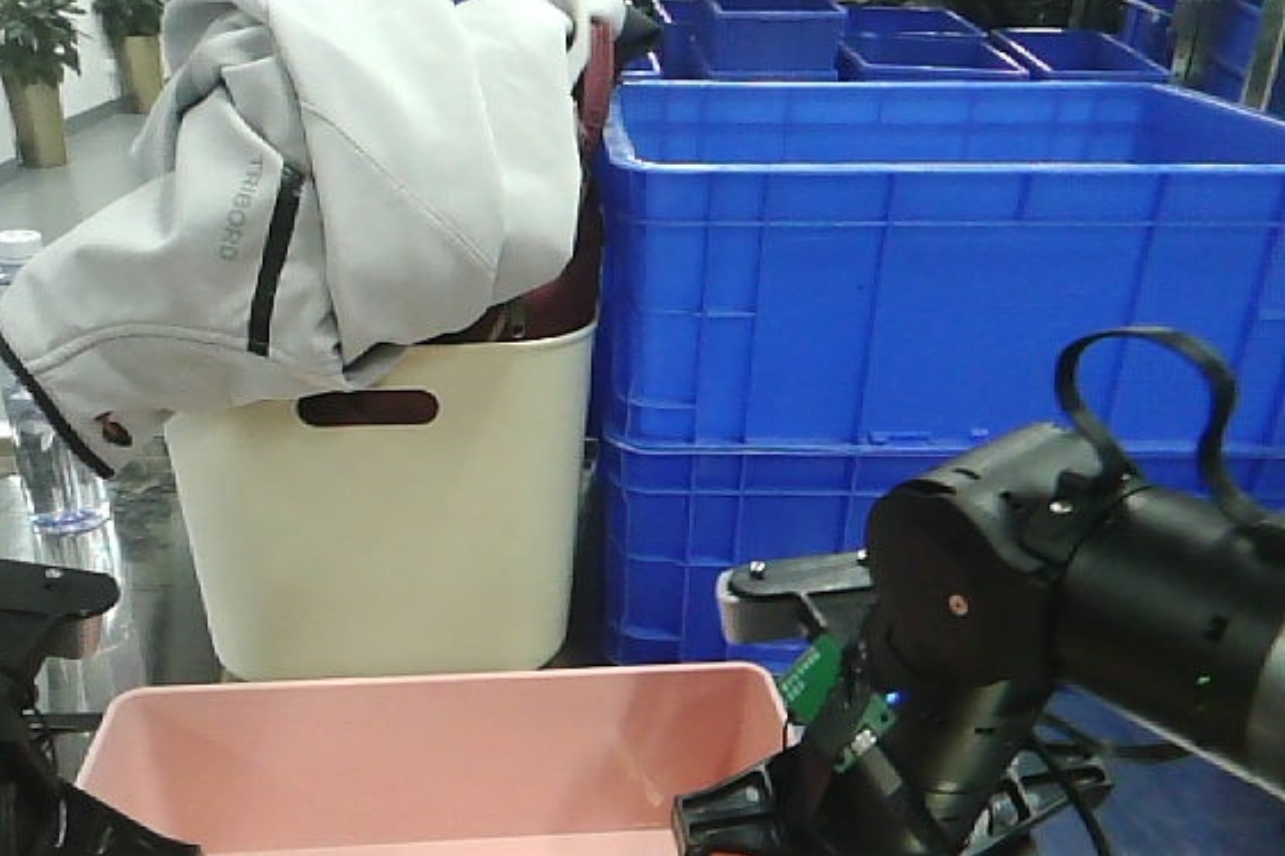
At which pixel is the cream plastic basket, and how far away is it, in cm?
(416, 517), 64.9 cm
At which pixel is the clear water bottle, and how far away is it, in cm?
(67, 512), 89.5 cm
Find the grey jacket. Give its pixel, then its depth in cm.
(338, 163), 48.2 cm
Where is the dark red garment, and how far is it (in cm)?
(567, 309), 63.8 cm
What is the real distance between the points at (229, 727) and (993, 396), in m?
0.453
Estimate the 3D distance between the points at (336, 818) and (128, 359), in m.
0.252
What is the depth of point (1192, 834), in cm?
60.1
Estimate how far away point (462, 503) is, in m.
0.648
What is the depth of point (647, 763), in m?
0.580
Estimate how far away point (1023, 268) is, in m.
0.607
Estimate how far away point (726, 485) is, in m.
0.660
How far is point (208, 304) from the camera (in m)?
0.496
